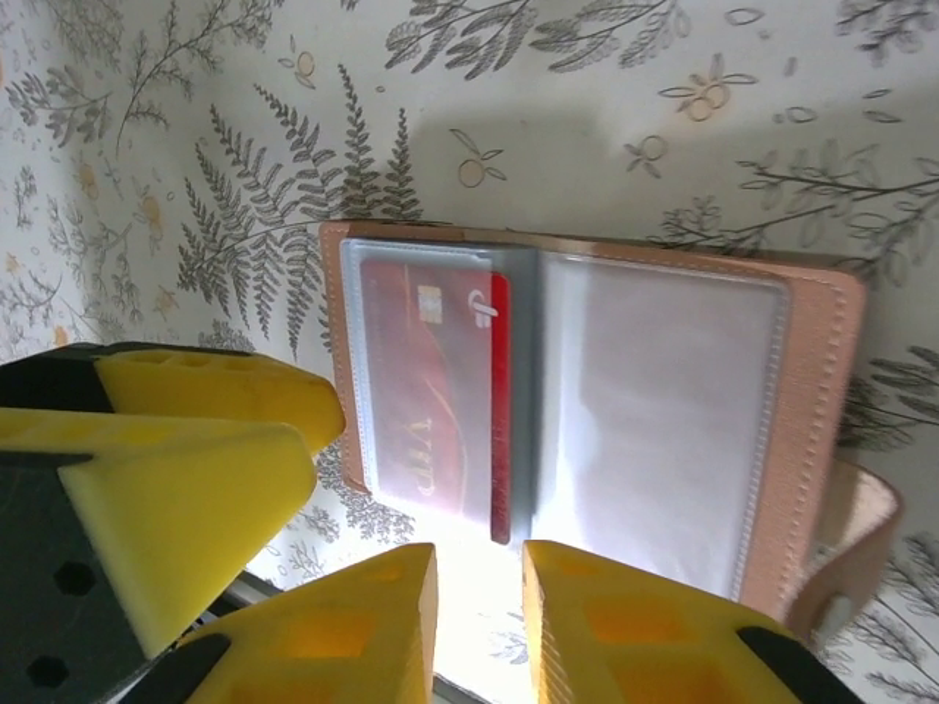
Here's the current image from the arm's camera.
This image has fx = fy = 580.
from the camera's view, the stitched tan card holder at (823, 517) is, relative to the red credit card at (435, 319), on the right.
The answer for where the stitched tan card holder at (823, 517) is vertically in the image relative to the red credit card is down.
